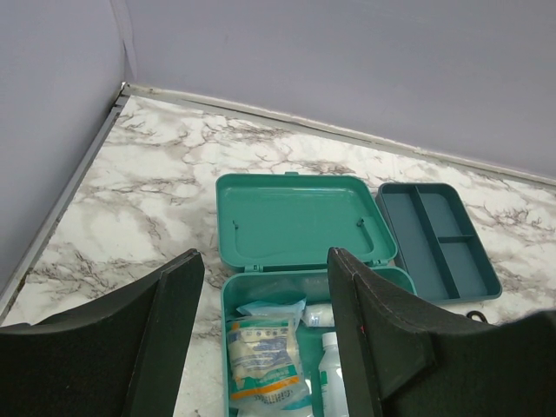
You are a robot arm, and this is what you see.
How far forward until the jaws are level with the gauze packet near [261, 356] (cm)?
3.8
How far is the white bottle near [330, 374] in front of your fingers, counting only the direction they point (cm)?
2.6
What lateral offset do the fingertips have to make up to be aligned with the gauze packet near [261, 356] (cm)?
1.4 to the left
If the gripper were to line up with the white bottle near [330, 374], would it shift left or right?
right
